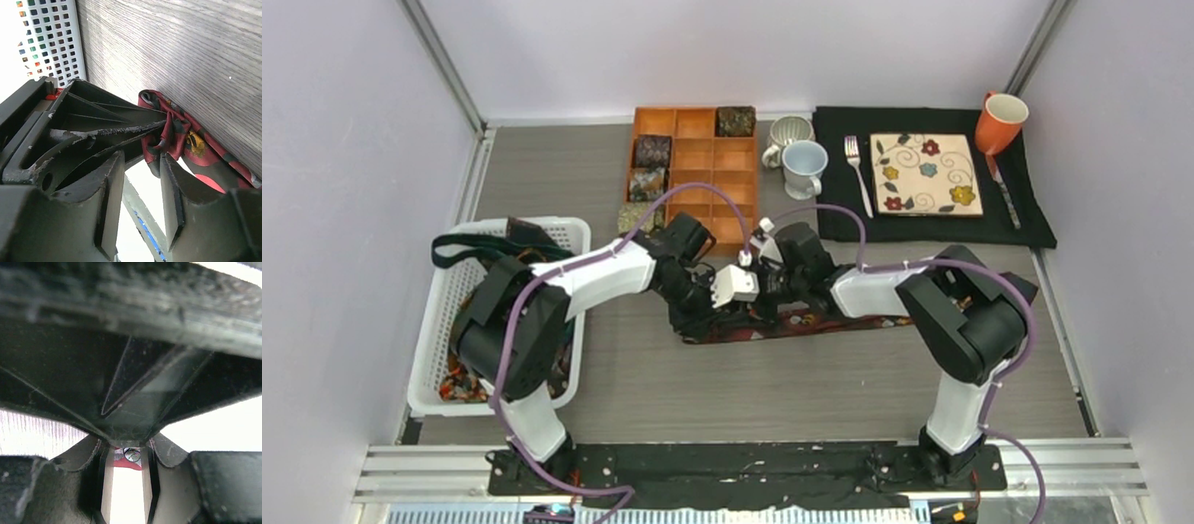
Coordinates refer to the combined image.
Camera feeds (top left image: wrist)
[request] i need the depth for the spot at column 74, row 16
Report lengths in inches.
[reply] 12 inches.
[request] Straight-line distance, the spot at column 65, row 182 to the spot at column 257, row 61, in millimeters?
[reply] 115 millimeters.
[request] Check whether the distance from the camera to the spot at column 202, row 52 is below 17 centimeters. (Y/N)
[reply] Y.
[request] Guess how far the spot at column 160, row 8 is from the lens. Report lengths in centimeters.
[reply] 15 centimeters.
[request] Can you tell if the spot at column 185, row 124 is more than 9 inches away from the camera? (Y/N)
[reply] N.
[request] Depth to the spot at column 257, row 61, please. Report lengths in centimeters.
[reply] 10 centimeters.
